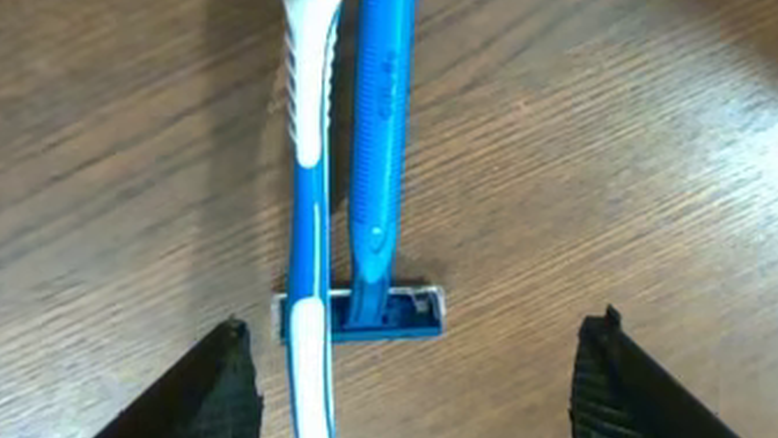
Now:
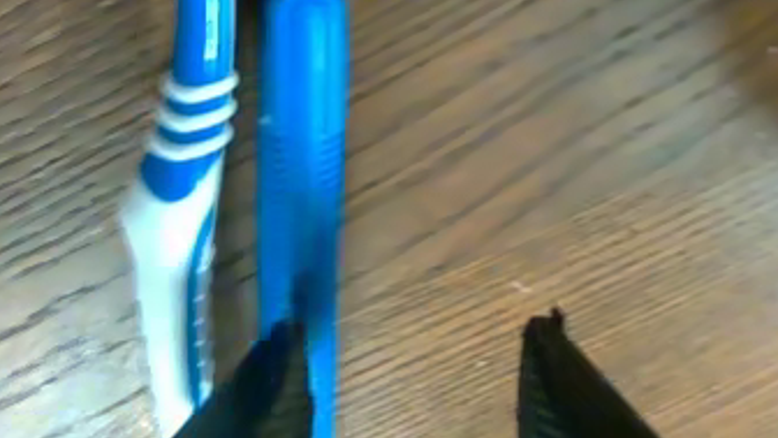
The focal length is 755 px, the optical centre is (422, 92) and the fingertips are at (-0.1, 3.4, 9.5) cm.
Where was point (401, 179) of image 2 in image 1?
[447, 15]
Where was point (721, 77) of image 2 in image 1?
out of view
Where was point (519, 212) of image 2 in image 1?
[523, 47]
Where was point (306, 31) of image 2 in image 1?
out of view
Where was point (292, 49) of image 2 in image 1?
out of view
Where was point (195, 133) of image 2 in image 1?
out of view
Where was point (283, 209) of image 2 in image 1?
[379, 19]
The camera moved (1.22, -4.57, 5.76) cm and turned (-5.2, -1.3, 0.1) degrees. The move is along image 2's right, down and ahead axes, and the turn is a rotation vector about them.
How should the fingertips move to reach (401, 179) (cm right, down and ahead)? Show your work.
Match in image 1: (447, 15)
Lens distortion: small
With the camera's turn undone = (447, 15) rotated by (5.2, 1.3, -0.1) degrees = (464, -55)
Shift in y = -55 - 179 = -234 px
Pixels from centre = -55 - 92 = -147 px
Depth = (focal length * move down - pixels from centre * move ahead) / shift = (755 * (-4.57) - (-147) * 5.76) / (-234) = (-3450.35 - (-846.72)) / (-234) = -2603.63 / (-234) = 11.1 cm
Right of the camera = (x - centre x) * depth / focal length = (401 - 422) * 11.1 / 755 = -0.3 cm
Down from the camera = (y - centre y) * depth / focal length = (179 - 92) * 11.1 / 755 = 1.3 cm
From the fingertips = (right, down, depth) - fingertips = (-0.3, 1.3, 11.1) - (-0.1, 3.4, 9.5) = (-0.2, -2.1, 1.6) cm
Between the fingers? no
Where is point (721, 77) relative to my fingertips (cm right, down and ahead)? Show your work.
Match in image 1: out of view, so can't triangulate
Depth ≈ 11.5 cm
Right of the camera = (x - centre x) * depth / focal length = (721 - 422) * 11.5 / 755 = 4.6 cm
Down from the camera = (y - centre y) * depth / focal length = (77 - 92) * 11.5 / 755 = -0.2 cm
From the fingertips = (right, down, depth) - fingertips = (4.6, -0.2, 11.5) - (-0.1, 3.4, 9.5) = (4.7, -3.6, 2.0) cm
Between the fingers? no
